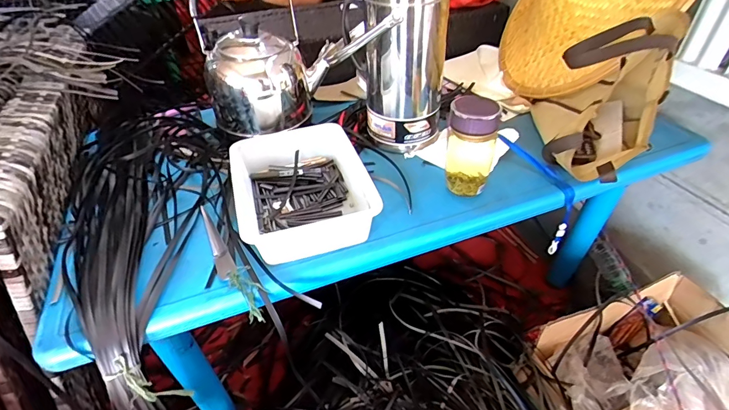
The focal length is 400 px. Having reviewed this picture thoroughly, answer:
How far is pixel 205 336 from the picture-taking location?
1068 millimetres

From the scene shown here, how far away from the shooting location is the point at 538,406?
81.8 centimetres

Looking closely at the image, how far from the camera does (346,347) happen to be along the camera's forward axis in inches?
35.22

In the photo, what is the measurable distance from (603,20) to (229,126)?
31.33 inches

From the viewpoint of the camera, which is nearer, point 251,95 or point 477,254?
point 251,95

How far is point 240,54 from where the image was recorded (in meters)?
0.793

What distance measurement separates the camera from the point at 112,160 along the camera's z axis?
0.787m

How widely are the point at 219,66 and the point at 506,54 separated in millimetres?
729

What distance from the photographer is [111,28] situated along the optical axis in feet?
4.265

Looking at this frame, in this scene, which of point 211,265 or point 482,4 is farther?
point 482,4

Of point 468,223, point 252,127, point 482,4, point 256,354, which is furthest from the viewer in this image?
point 482,4

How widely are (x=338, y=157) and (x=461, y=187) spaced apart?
232 mm

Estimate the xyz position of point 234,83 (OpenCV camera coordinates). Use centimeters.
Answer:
(-25.8, -24.1, 79.5)

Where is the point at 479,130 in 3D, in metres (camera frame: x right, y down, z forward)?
(0.177, -0.114, 0.615)

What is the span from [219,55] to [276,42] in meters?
0.122

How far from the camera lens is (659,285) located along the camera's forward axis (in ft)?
3.093

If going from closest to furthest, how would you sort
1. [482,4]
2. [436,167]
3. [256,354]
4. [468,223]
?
[468,223] < [436,167] < [256,354] < [482,4]

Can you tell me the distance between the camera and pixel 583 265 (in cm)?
117.0

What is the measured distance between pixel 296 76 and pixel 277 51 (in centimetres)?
6.2

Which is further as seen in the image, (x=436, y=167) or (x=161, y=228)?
(x=436, y=167)

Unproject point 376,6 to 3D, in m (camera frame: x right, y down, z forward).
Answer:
(0.021, -0.339, 0.688)

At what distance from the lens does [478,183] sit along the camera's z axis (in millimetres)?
698

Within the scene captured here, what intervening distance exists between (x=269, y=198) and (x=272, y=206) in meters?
0.024
